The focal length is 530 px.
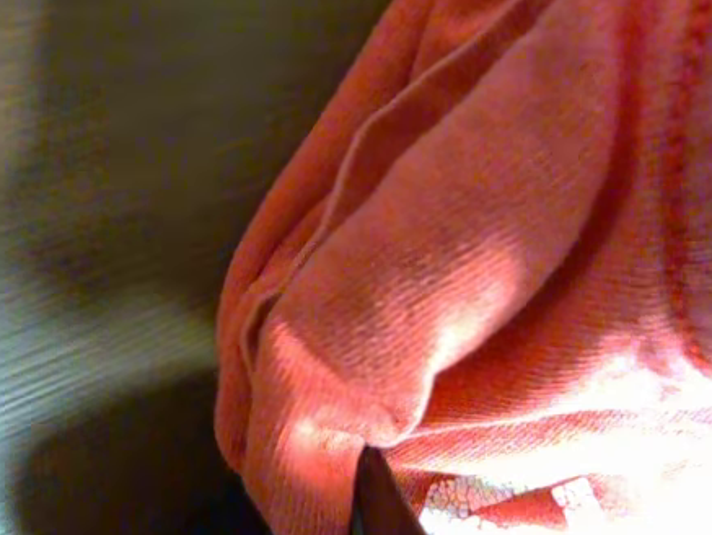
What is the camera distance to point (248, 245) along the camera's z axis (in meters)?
0.09

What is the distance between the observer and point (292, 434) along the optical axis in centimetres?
7.0

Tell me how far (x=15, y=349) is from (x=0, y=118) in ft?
0.12

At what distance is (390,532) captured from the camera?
2.41 inches

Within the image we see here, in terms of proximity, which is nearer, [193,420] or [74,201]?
[74,201]

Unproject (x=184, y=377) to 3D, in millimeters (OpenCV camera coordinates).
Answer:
(-31, 20, 94)

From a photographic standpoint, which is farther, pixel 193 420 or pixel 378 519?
pixel 193 420

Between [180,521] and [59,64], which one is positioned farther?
[180,521]

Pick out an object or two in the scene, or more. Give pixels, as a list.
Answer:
- orange-red T-shirt (531, 274)

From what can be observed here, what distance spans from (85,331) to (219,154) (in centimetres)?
3.6

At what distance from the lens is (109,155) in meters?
0.07

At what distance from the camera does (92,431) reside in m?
0.09

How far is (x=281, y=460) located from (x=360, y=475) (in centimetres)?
1.2

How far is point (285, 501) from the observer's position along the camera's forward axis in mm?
69

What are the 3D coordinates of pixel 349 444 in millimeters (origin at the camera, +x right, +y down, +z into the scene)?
(-1, 25, 75)

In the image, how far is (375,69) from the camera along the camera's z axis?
0.09m

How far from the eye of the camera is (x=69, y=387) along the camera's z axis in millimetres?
85
